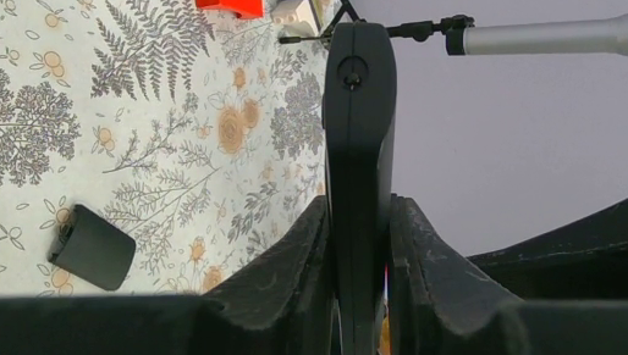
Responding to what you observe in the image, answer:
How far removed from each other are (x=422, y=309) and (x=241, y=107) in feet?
1.55

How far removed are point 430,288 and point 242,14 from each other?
46.2cm

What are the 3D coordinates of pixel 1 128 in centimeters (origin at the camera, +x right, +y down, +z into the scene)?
(-17.0, -2.8, 30.7)

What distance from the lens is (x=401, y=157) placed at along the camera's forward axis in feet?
2.88

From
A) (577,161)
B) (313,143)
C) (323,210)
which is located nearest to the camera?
(323,210)

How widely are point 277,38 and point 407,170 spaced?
0.38 metres

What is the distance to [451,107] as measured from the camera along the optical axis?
0.82 meters

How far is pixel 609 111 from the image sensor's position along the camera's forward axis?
726 millimetres

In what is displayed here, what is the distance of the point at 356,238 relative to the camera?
105 mm

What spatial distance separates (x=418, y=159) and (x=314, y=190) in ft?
0.85

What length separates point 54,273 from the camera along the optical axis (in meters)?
0.34

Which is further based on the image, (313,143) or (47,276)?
(313,143)

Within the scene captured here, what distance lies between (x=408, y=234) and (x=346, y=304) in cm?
2.3

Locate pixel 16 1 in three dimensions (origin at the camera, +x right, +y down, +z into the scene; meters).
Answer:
(-0.169, -0.101, 0.313)

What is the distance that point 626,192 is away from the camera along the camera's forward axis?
0.75 meters

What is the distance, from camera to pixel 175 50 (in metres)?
0.44

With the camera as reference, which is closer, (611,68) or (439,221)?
(611,68)

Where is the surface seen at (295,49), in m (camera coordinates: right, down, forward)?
(-0.022, -0.157, 0.640)

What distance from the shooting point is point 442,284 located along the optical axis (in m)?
0.08

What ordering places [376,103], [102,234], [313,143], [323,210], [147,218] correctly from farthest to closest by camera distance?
[313,143] → [147,218] → [102,234] → [323,210] → [376,103]

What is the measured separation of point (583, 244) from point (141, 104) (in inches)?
12.76

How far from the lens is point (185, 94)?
0.45 meters
